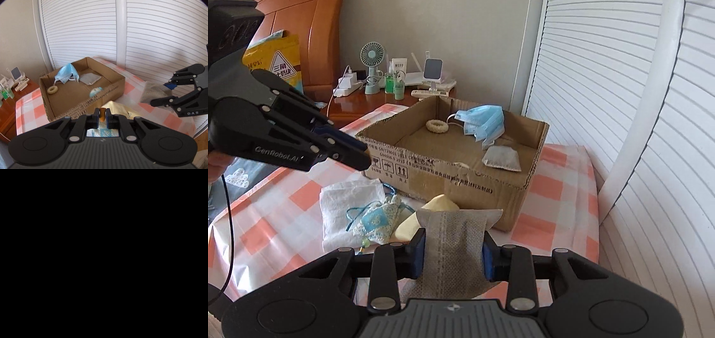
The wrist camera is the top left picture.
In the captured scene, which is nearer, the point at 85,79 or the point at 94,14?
the point at 85,79

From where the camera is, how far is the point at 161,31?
0.307 meters

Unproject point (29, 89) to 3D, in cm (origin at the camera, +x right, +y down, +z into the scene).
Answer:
(-48.1, 1.3, 50.2)

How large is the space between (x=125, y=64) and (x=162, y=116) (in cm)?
34.0

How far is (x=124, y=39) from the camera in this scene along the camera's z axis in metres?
0.423

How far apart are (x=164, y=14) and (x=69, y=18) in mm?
569

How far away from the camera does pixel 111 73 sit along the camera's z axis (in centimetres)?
35.0

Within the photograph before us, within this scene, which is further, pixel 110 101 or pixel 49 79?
pixel 49 79

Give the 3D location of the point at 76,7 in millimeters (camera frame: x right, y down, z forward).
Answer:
(-163, -496, 437)

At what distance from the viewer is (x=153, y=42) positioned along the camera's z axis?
361 mm

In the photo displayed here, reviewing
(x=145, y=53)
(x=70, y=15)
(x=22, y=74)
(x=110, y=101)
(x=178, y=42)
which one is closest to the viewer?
(x=110, y=101)

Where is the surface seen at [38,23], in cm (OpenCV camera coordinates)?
(-61.5, -60.8, 61.8)

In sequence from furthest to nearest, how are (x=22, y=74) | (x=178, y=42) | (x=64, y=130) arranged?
(x=22, y=74), (x=178, y=42), (x=64, y=130)

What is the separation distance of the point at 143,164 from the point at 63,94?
14.29 inches

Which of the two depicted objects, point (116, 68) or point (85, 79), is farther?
point (116, 68)

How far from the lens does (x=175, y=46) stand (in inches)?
12.29

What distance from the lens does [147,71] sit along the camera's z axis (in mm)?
470

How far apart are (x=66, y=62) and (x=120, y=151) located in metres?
0.875

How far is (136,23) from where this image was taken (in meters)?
0.346

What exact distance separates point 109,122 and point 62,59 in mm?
853

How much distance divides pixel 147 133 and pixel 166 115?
0.273 meters

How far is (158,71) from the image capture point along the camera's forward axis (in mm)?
431

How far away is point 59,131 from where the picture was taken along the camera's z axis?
0.064 meters
